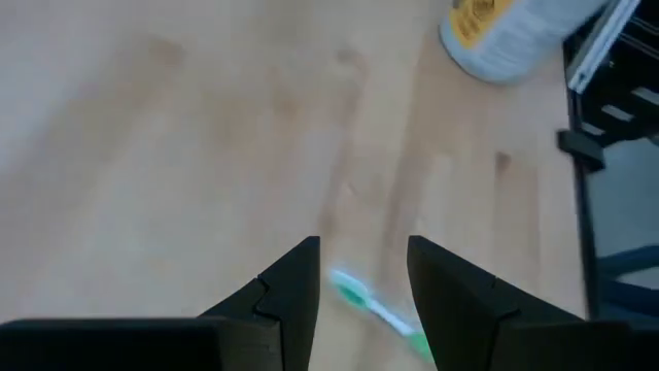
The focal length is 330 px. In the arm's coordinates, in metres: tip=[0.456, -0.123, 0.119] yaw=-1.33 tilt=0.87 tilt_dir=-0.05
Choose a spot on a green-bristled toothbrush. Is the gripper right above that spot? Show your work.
Green-bristled toothbrush: at (355, 293)
Going straight down, the gripper lands at: (289, 300)
Offset right in the image ≈ 0.045 m
Offset up in the image ≈ 0.006 m
Image right, in the arm's axes = (cos(yaw), sin(yaw)) = (cos(-1.33), sin(-1.33)) = (0.238, -0.971)
Image up, in the arm's axes = (-sin(yaw), cos(yaw)) = (0.971, 0.238)
Move = offset right * image right + offset up * image up = 0.045 * (0.238, -0.971) + 0.006 * (0.971, 0.238) = (0.017, -0.042) m
New position = tip + move = (0.456, -0.123) + (0.017, -0.042) = (0.473, -0.165) m
Distance to move = sqrt(0.017^2 + (-0.042)^2) = 0.045 m
Lined up (within 0.02 m)? 0.045 >= 0.02, so no
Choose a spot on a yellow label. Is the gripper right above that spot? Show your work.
Yellow label: at (475, 14)
Going straight down, the gripper lands at: (289, 300)
Offset right in the image ≈ 0.149 m
Offset up in the image ≈ 0.252 m
Image right, in the arm's axes = (cos(yaw), sin(yaw)) = (cos(-1.33), sin(-1.33)) = (0.238, -0.971)
Image up, in the arm's axes = (-sin(yaw), cos(yaw)) = (0.971, 0.238)
Move = offset right * image right + offset up * image up = 0.149 * (0.238, -0.971) + 0.252 * (0.971, 0.238) = (0.280, -0.085) m
New position = tip + move = (0.456, -0.123) + (0.280, -0.085) = (0.736, -0.208) m
Distance to move = sqrt(0.280^2 + (-0.085)^2) = 0.293 m
Lined up (within 0.02 m)? 0.293 >= 0.02, so no
